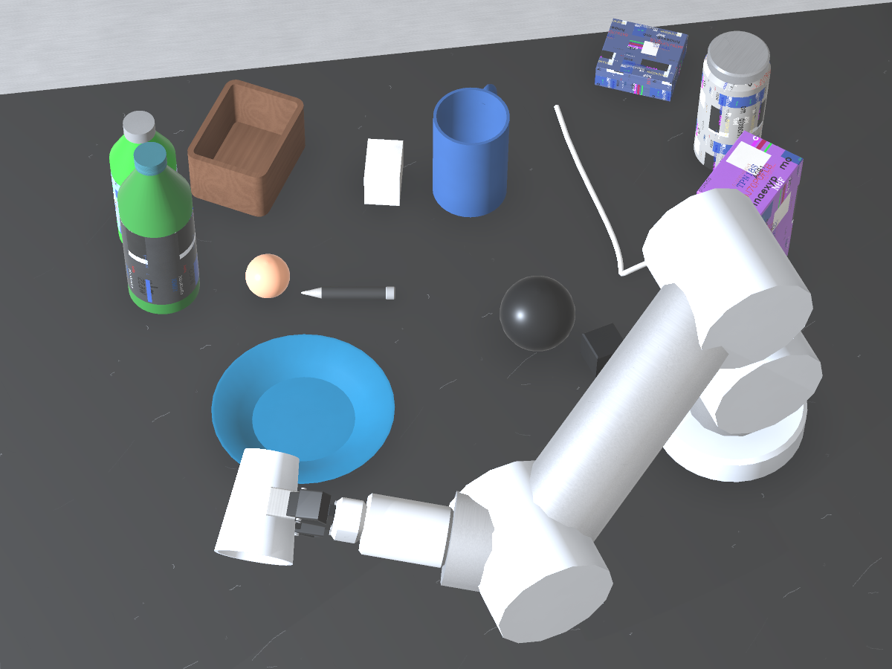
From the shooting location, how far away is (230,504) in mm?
2551

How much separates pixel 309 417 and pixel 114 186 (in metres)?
0.296

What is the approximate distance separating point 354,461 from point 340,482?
25mm

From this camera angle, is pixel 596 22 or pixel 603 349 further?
pixel 596 22

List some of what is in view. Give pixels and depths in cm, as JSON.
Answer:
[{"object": "block", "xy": [383, 172], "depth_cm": 290.8}]

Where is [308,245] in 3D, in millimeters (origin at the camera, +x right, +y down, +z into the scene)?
(-135, -87, 2902)

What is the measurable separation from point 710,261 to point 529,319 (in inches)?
11.09

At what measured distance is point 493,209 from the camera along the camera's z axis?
293.0 cm

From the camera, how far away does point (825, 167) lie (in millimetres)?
2969

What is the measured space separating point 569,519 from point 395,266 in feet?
1.463

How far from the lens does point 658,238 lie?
101.63 inches

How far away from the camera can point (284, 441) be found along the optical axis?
9.045 ft

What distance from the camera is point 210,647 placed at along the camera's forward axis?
103.46 inches

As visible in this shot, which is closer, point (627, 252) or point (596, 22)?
point (627, 252)

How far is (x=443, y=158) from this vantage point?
2872 mm

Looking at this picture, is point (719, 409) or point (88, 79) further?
point (88, 79)

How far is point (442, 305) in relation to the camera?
2.860 m

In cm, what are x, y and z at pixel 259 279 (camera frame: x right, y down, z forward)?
(-17.9, -5.3, 283.2)
